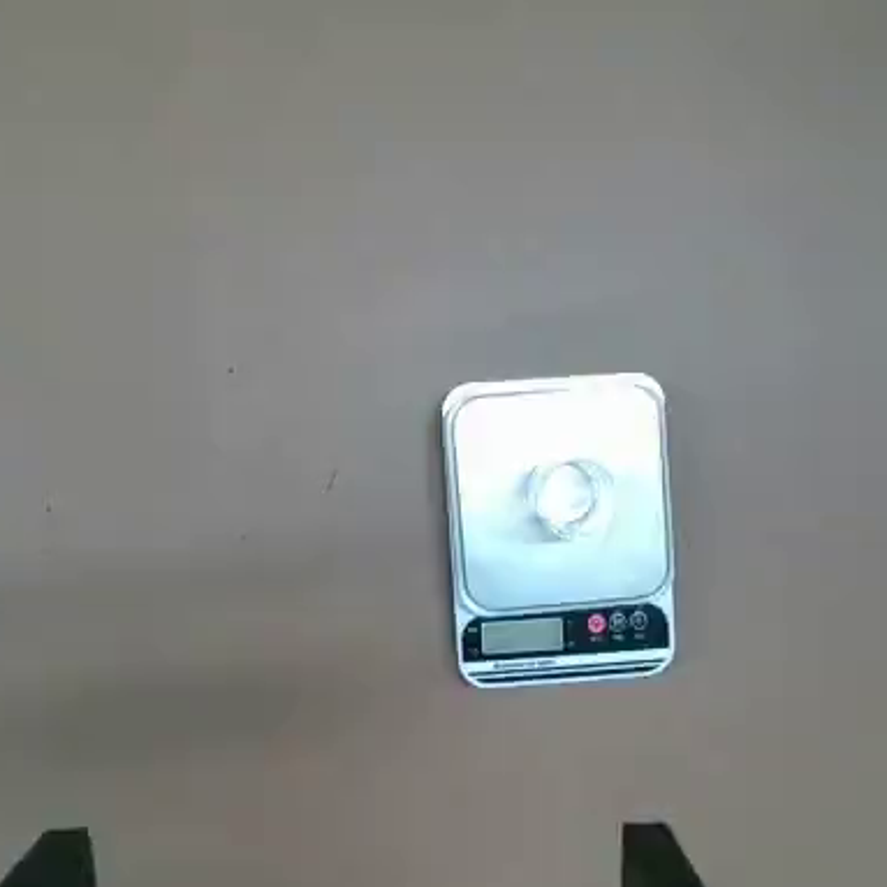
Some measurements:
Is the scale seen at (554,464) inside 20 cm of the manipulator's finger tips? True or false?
False
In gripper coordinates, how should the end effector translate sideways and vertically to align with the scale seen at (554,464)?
9.7 cm to the right and 3.8 cm up
